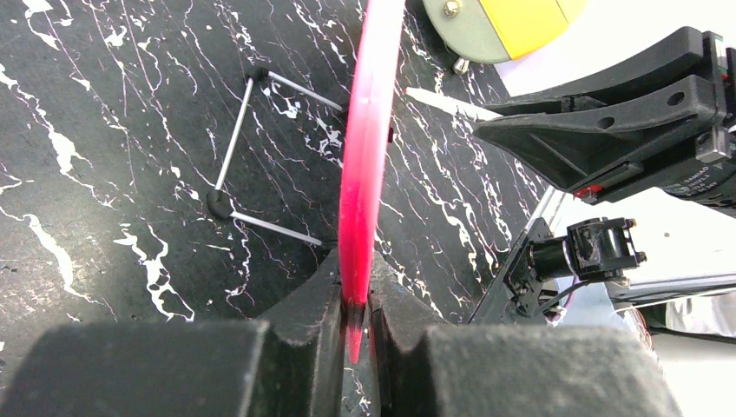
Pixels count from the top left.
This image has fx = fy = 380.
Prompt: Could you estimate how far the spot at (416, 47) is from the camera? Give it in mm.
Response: About 559 millimetres

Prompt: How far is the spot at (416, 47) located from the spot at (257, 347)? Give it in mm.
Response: About 591 millimetres

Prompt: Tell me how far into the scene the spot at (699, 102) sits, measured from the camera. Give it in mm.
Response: About 179 millimetres

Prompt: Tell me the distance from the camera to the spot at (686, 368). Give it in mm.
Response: About 1438 millimetres

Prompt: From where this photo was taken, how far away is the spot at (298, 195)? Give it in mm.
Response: About 348 millimetres

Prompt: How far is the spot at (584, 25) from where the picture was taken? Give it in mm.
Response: About 644 millimetres

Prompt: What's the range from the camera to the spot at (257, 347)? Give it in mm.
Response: About 37 millimetres

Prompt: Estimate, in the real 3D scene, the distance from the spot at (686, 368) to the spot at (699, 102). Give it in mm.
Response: About 1797 millimetres

